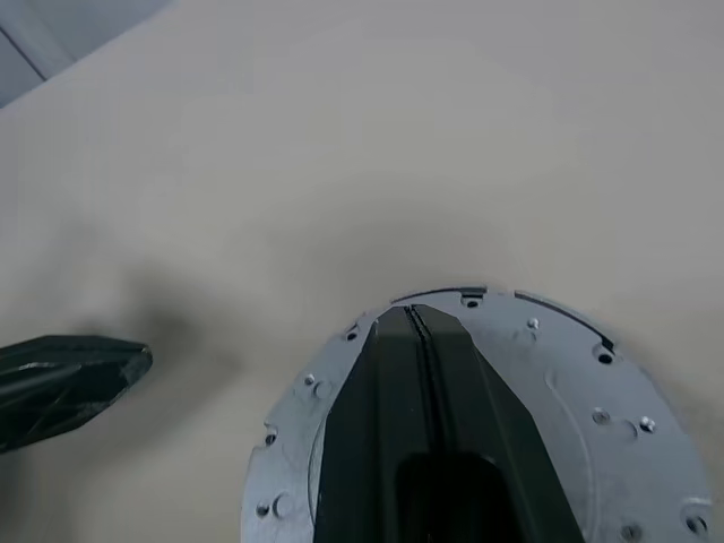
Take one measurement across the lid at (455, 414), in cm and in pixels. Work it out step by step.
True span ≈ 8.8 cm
Edge pixels: (269, 414), (673, 414)
Span in pixels = 673 − 269 = 404 px
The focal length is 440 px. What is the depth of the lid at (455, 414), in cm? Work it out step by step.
Depth = focal length × true span ÷ span in pixels = 440 × 8.8 ÷ 404 = 9.6 cm
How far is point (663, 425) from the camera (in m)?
0.085
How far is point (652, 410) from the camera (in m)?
0.088
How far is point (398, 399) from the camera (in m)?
0.062
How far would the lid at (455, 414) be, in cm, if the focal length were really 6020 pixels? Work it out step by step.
Depth = focal length × true span ÷ span in pixels = 6020 × 8.8 ÷ 404 = 131.1 cm
